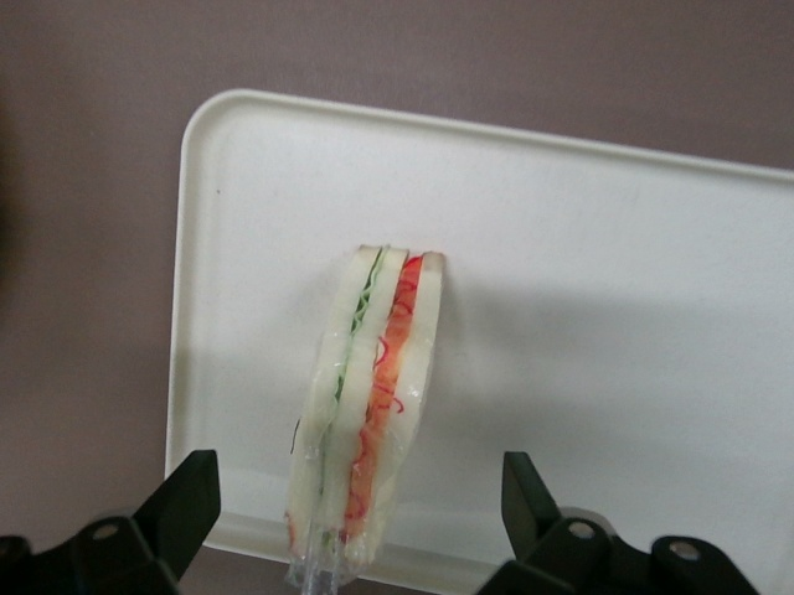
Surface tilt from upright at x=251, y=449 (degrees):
89
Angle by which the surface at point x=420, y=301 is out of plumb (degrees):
33
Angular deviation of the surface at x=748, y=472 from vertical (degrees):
90
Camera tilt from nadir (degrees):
13
